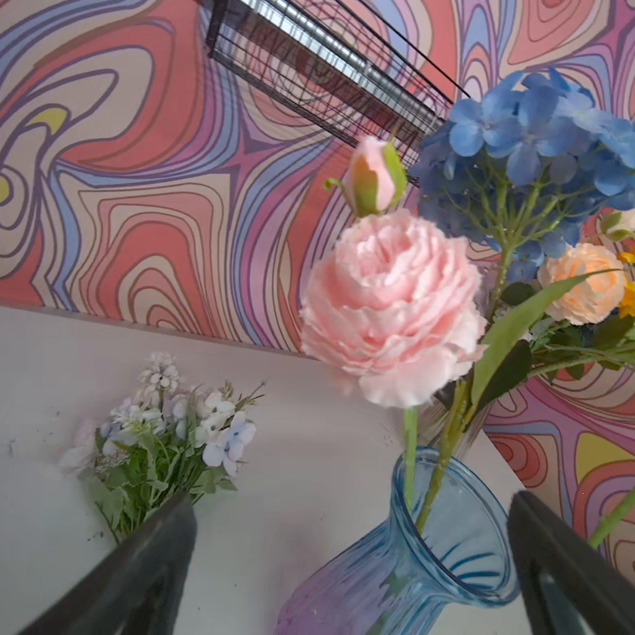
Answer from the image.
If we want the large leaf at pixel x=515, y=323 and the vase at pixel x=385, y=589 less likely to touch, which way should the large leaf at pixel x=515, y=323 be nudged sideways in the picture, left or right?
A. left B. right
B. right
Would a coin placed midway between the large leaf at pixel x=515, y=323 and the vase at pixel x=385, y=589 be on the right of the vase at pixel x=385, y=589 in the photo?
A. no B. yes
B. yes
